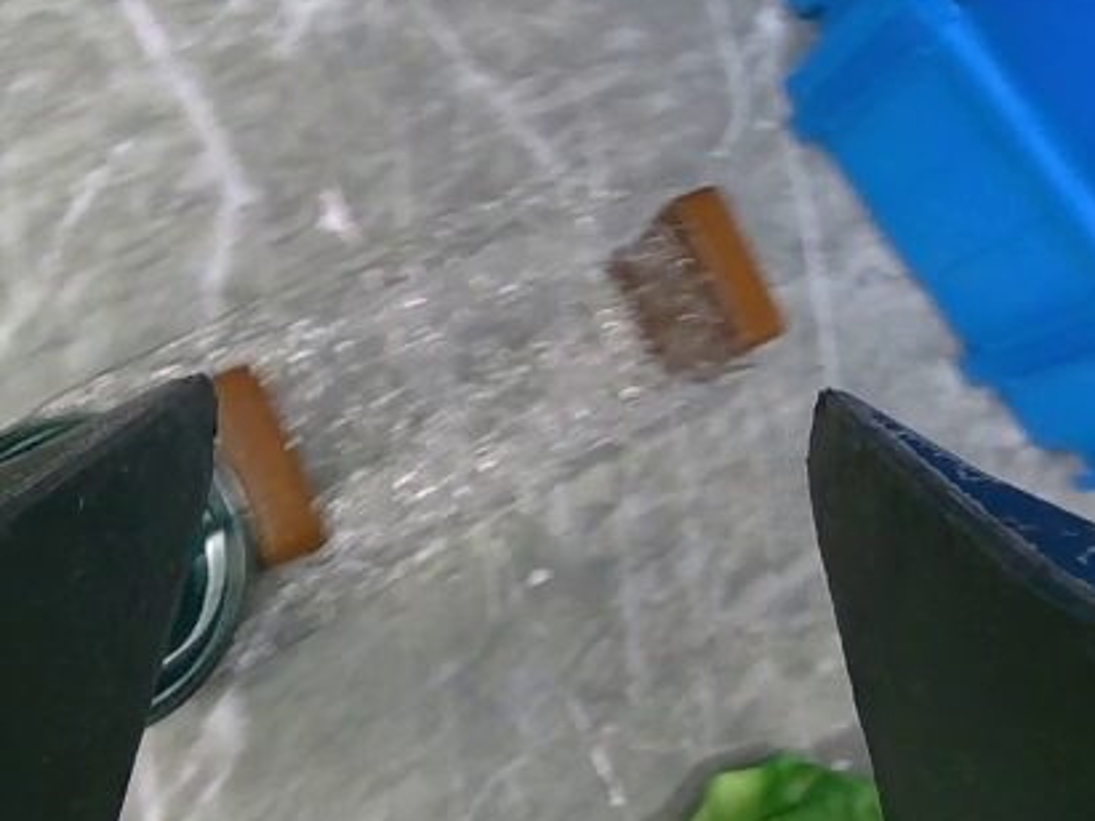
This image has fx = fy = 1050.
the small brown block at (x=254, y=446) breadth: 18 millimeters
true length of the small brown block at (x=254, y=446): 58 millimeters
